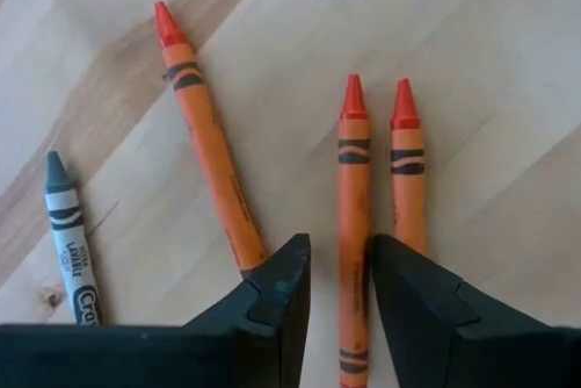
Operator: If paint floods the photo upward from the bottom, does the grey crayon at (62,200) stay clear of it longer than the orange crayon at (407,137)?
Robot: No
Operator: Swiping on a touchscreen showing this image from the orange-red crayon at (183,73) straight over to the orange crayon at (407,137), would the swipe go left or right?
Robot: Right
Operator: If a printed copy of the photo were rotated by 180 degrees once, where would the grey crayon at (62,200) be, left or right?
Robot: Right
Operator: If someone named the wrong side of the grey crayon at (62,200) for the orange-red crayon at (183,73) from the camera's view, which side would a correction say: right or left?
Robot: Right
